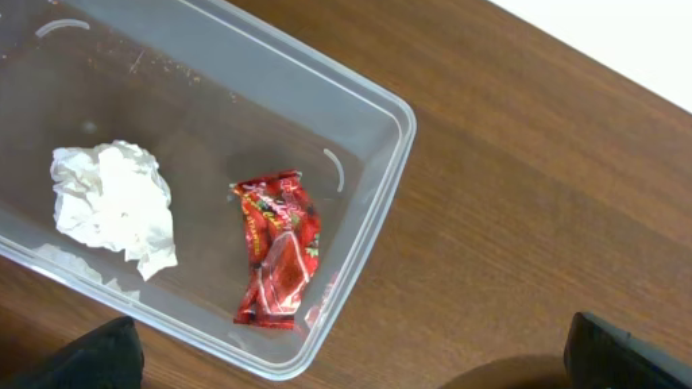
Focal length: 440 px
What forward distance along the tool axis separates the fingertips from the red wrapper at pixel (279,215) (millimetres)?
208
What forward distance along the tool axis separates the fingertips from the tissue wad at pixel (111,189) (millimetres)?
180
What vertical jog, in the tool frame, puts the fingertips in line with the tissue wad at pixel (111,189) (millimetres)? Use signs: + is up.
-56
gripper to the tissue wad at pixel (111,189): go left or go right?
left
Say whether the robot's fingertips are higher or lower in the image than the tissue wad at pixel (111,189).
Lower.
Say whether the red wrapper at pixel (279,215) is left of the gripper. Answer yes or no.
Yes.
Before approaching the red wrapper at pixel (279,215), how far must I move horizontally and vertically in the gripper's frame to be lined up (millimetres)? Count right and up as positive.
-57, -90
